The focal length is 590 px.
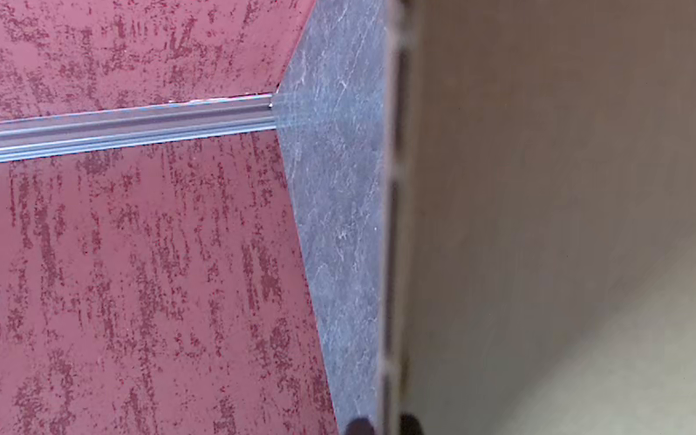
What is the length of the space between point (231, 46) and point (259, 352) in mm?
343

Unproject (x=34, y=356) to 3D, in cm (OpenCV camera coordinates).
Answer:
(-33.3, 13.2, 67.9)

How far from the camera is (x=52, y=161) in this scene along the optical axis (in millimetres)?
728

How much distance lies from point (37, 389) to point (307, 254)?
30.8 centimetres

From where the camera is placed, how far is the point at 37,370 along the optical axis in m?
0.677

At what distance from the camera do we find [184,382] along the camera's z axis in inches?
28.20

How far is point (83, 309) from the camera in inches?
27.67

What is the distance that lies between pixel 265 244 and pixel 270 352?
12.3cm

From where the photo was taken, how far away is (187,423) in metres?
0.708

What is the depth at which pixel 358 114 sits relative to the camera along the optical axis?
19.48 inches

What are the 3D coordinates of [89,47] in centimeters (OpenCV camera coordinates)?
(-25.9, -16.3, 58.8)

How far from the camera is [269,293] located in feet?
2.518

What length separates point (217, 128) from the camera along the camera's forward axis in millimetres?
781

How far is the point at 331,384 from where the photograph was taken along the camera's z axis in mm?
685

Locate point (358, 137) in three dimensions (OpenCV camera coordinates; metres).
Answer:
(0.010, -0.068, 0.508)
